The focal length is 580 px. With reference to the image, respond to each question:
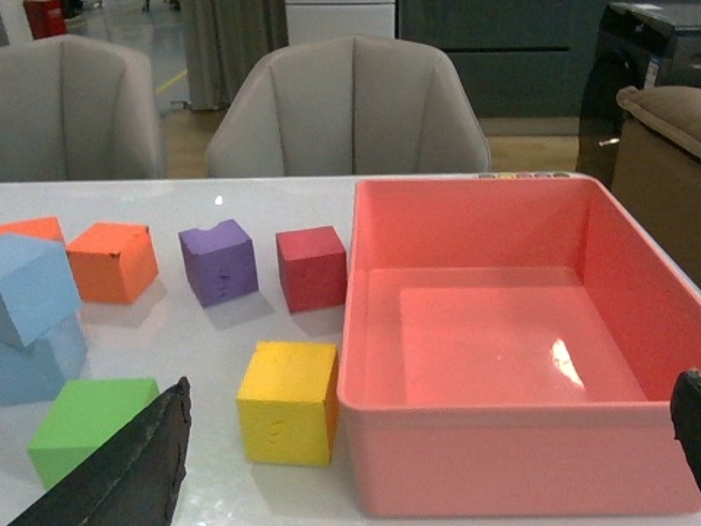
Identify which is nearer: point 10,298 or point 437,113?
point 10,298

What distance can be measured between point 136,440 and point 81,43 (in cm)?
118.7

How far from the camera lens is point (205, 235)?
588 millimetres

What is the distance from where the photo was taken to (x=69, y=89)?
3.503ft

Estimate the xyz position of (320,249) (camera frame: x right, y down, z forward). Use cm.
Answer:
(-2.9, -1.3, 56.1)

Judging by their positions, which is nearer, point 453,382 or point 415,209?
point 453,382

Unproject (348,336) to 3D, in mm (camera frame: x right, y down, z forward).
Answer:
(-1, 47, 369)

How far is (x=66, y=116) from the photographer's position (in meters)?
1.077

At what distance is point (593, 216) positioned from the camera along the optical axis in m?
0.582

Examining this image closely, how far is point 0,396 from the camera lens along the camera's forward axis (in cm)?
46.8

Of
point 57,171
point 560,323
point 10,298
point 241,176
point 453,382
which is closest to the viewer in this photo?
point 10,298

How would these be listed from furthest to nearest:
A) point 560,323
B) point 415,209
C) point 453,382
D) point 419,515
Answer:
point 415,209 → point 560,323 → point 453,382 → point 419,515

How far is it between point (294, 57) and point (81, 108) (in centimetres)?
40.1

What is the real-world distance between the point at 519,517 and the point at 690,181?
127.3 cm

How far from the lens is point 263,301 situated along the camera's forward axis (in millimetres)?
602

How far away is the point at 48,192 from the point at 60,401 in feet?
1.940

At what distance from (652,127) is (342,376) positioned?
5.005ft

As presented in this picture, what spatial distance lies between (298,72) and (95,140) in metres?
0.393

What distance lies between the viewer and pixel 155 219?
780 millimetres

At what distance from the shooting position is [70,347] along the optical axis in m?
0.493

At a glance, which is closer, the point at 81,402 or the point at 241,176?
the point at 81,402

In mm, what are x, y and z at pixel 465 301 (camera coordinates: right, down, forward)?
(115, 39, 584)

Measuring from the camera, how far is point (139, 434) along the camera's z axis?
8.4cm
